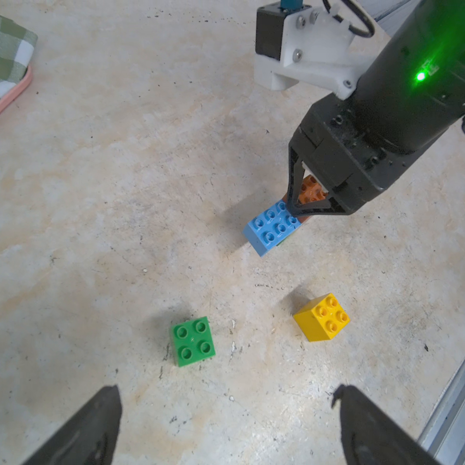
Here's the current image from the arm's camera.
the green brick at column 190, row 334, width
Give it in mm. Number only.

31

